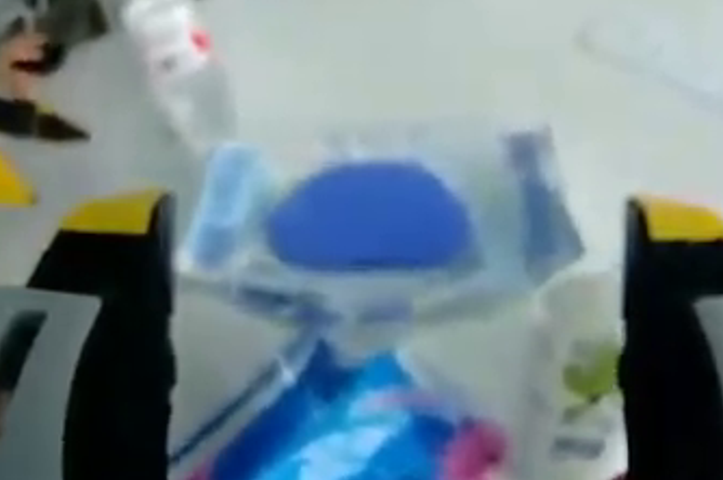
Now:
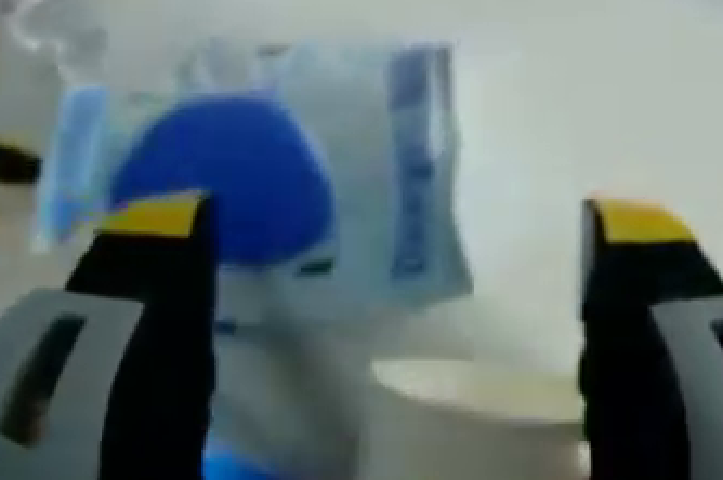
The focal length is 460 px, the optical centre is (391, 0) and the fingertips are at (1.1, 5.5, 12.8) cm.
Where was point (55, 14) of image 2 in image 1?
[200, 85]
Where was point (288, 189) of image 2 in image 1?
[436, 222]
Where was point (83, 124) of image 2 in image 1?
[236, 173]
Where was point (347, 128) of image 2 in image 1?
[480, 182]
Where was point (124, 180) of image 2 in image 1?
[277, 216]
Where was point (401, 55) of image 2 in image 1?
[513, 134]
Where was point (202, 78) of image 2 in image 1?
[351, 146]
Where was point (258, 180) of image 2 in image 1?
[409, 216]
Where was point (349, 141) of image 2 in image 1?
[482, 190]
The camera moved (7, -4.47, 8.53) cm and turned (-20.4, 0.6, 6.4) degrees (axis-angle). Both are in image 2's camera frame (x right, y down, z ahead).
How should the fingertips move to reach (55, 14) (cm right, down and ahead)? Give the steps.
Match in image 1: (200, 85)
Lens distortion: too large to triangulate
Depth ≈ 23.1 cm
Right of the camera ≈ -21.0 cm
Down from the camera ≈ 0.9 cm
From the fingertips = (right, down, depth) - fingertips = (-21.0, 0.9, 23.1) - (1.1, 5.5, 12.8) = (-22.1, -4.6, 10.3) cm
If I closed now, would that point be between the fingertips? no
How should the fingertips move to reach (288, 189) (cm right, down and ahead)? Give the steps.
Match in image 1: (436, 222)
Lens distortion: too large to triangulate
Depth ≈ 15.9 cm
Right of the camera ≈ -3.9 cm
Down from the camera ≈ 7.1 cm
From the fingertips = (right, down, depth) - fingertips = (-3.9, 7.1, 15.9) - (1.1, 5.5, 12.8) = (-5.0, 1.6, 3.1) cm
If I closed now, would that point be between the fingertips? no
